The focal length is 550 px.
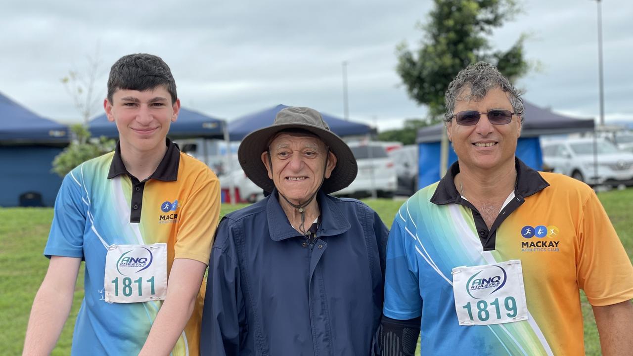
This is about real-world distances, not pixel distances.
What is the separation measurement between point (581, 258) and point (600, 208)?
0.66 ft

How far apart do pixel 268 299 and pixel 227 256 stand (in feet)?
0.79

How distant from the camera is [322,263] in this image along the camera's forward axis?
228 cm

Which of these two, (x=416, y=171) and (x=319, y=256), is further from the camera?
(x=416, y=171)

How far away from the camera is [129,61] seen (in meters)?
2.22

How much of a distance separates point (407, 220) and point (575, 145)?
1535 cm

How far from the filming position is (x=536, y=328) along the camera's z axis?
79.7 inches

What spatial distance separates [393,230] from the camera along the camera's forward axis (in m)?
2.32

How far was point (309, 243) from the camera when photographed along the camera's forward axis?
7.61ft

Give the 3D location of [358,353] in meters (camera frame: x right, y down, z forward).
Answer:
(0.17, 0.73, 2.26)

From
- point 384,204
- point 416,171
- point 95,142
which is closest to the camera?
point 384,204

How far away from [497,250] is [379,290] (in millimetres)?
582

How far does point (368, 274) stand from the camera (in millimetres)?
2355

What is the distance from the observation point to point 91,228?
2256 mm

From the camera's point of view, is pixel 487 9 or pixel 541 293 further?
pixel 487 9

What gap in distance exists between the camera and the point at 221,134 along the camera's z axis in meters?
12.9

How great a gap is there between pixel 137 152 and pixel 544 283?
1.71 metres

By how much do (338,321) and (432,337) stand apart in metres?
0.38

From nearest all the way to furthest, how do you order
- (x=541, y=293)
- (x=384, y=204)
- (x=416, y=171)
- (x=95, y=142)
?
1. (x=541, y=293)
2. (x=384, y=204)
3. (x=95, y=142)
4. (x=416, y=171)

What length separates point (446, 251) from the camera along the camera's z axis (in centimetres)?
213

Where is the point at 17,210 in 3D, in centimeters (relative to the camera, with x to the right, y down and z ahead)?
(-591, 65, 1080)

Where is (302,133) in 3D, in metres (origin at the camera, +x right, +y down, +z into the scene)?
(-0.06, -0.19, 2.40)
